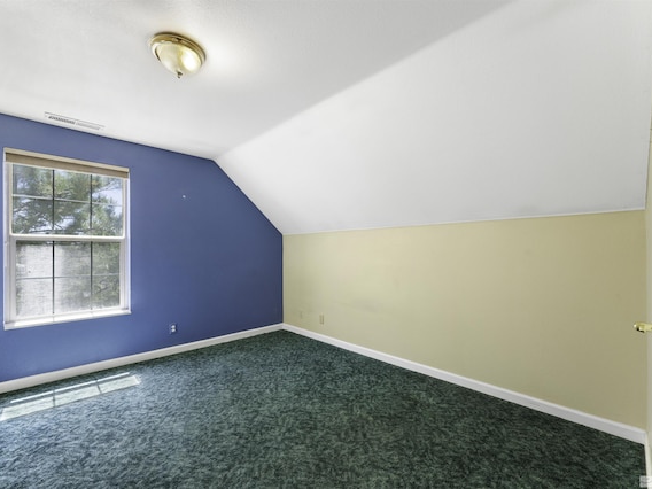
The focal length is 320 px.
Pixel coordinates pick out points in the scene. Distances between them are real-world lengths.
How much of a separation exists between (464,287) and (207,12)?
2806 mm

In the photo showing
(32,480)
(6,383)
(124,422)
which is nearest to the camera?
(32,480)

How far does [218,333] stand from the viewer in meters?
4.21

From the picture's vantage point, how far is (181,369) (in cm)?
332

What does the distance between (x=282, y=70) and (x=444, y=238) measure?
6.77 ft

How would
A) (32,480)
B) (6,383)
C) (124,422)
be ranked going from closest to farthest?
(32,480)
(124,422)
(6,383)

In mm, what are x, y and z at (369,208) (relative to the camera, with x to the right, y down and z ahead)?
(466, -393, 3464)

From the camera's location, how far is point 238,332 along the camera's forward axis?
4.41 metres

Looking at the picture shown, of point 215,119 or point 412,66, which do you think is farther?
point 215,119

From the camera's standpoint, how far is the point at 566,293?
2404 millimetres

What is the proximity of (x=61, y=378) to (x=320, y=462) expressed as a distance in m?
2.78

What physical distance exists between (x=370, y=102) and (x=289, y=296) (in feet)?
10.6

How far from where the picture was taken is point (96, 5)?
5.15ft

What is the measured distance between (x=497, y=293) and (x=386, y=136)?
1634mm

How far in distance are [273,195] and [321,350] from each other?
208 centimetres

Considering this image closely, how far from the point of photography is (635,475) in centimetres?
179

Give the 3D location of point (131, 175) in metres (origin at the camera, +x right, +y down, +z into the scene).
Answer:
(-2.18, -0.78, 3.50)

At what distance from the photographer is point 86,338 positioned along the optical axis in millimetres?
3186

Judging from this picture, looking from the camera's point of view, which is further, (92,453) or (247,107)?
(247,107)

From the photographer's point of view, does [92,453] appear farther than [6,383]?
No

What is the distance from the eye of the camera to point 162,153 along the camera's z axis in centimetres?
373

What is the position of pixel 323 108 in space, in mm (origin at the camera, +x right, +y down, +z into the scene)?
(-26, -1130, 2637)

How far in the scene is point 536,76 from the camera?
1.80 metres
